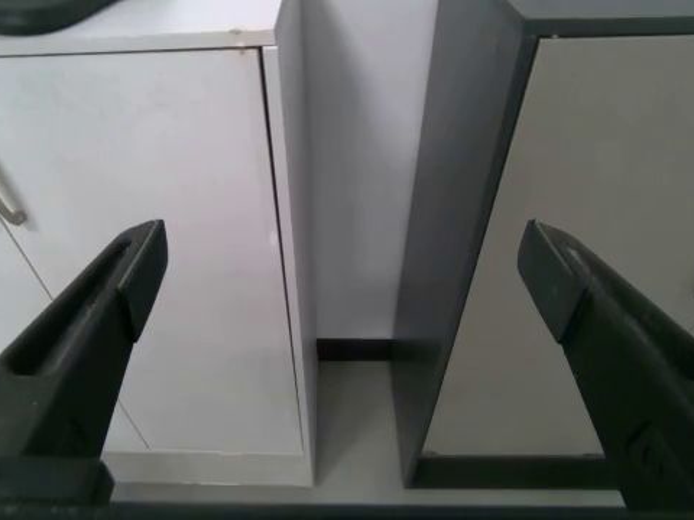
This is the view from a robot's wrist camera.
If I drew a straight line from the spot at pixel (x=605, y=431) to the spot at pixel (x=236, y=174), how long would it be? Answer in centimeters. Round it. I get 38cm.
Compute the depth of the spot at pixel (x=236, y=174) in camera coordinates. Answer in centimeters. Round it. Roughly 43cm from the viewpoint.
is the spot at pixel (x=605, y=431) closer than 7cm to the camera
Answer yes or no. No.
